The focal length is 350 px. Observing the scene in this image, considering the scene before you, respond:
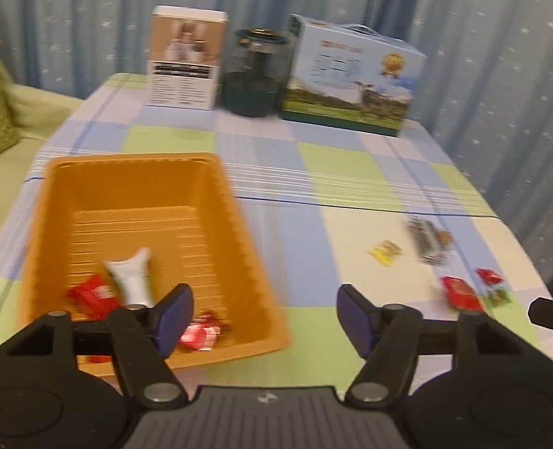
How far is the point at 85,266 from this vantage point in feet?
1.118

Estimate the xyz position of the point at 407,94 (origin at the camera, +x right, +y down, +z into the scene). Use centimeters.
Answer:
(28.5, -27.6, 69.3)

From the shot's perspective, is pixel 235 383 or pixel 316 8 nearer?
pixel 235 383

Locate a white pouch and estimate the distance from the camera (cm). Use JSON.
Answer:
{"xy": [133, 277], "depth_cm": 32.0}

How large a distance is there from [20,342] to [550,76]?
121.0 centimetres

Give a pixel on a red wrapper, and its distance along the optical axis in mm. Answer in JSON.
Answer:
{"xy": [93, 294], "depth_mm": 291}

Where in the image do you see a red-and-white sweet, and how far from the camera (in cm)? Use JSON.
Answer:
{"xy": [200, 334], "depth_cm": 30.5}

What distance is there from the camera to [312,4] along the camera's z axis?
2.617 ft

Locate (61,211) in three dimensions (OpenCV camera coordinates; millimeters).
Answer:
(-241, -12, 346)

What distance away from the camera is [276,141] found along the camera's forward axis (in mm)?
625

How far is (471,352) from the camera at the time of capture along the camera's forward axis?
7.0cm

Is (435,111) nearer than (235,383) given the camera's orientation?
No

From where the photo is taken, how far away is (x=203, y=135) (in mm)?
586

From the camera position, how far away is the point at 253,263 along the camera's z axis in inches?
12.55

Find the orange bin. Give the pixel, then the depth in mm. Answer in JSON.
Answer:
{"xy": [52, 208], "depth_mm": 322}

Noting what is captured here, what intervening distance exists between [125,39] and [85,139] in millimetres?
614

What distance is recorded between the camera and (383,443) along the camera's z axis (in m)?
0.048

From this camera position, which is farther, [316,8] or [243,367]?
[316,8]

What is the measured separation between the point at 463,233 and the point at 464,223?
3.0 centimetres

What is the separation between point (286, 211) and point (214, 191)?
4.76 inches

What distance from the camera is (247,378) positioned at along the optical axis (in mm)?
299
